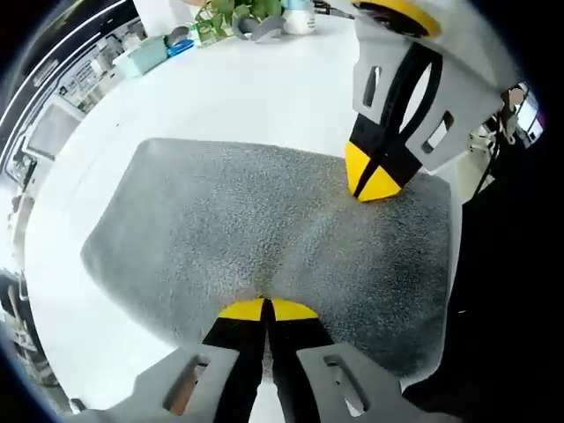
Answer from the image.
Find the depth of the towel at x=264, y=228.
=> The towel at x=264, y=228 sits about 13.9 cm away.
Tell me which of the white table at x=238, y=88 and the spot at x=402, y=337 is more distant from the lens.
=> It's the white table at x=238, y=88.
How far away from the viewer does the spot at x=382, y=75 sit?
=> It's roughly 6.5 cm from the lens.
The spot at x=387, y=179 vs the spot at x=123, y=155, which is nearer the lens?
=> It looks like the spot at x=387, y=179 is nearer.
Can you tell me whether the spot at x=318, y=167 or the spot at x=349, y=100 is closer to the camera?
=> The spot at x=318, y=167 is nearer.
Say how far the white table at x=238, y=88 is from the spot at x=349, y=100.
=> Roughly 16.3 cm.
